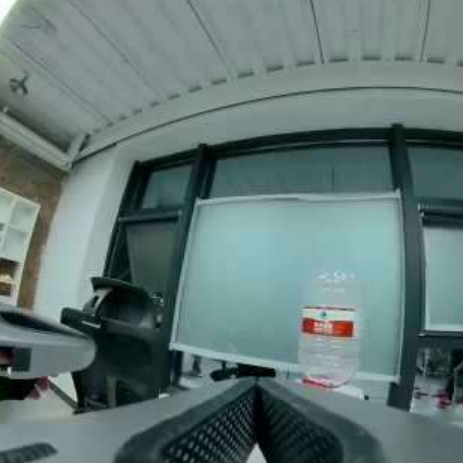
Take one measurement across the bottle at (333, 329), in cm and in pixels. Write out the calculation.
Actual size ≈ 21.0 cm
Endpoints: (301, 328), (361, 331)
Apparent size = √((361 - 301)² + (331 - 328)²) = 60 px
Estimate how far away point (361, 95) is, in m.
1.236
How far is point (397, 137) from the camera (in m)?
1.352
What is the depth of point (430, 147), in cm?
137.8
